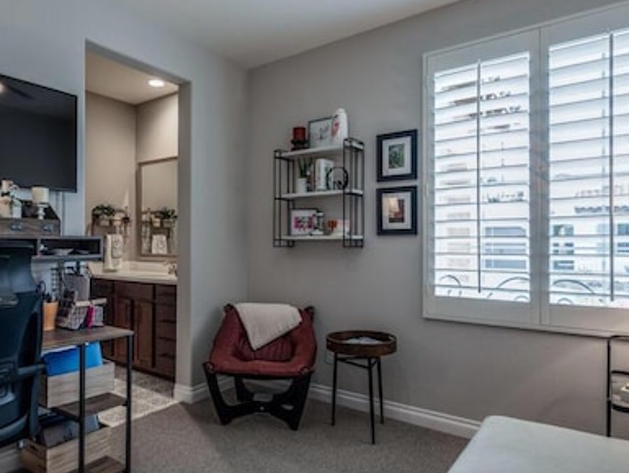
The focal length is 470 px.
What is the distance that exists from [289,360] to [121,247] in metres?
2.45

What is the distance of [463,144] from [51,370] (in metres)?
2.70

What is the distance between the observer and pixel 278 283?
390 centimetres

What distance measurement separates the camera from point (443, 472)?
2627mm

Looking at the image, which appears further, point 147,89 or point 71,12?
point 147,89

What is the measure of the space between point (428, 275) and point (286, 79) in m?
1.96

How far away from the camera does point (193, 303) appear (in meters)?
3.52

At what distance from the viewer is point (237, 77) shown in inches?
157

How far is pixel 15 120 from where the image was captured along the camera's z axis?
2283 millimetres

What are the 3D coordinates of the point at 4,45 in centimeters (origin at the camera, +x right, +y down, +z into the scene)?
(-165, -102, 229)

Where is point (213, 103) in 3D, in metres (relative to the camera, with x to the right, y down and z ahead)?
(-0.83, -1.07, 3.73)

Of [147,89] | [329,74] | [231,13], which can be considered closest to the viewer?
[231,13]

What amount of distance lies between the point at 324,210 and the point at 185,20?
1702 millimetres

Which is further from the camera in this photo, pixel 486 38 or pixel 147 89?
pixel 147 89

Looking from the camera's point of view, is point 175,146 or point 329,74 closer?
point 329,74

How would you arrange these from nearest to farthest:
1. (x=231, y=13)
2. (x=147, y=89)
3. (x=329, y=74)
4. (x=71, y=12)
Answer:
(x=71, y=12), (x=231, y=13), (x=329, y=74), (x=147, y=89)

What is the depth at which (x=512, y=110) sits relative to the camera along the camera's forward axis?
9.70 feet

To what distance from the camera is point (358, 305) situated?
139 inches

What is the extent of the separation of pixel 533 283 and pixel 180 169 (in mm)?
2508

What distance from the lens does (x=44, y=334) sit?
2.11 metres

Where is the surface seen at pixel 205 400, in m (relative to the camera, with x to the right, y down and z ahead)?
(-0.86, 1.27, 3.53)

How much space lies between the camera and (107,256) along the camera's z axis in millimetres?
4565

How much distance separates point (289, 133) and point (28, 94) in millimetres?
2011
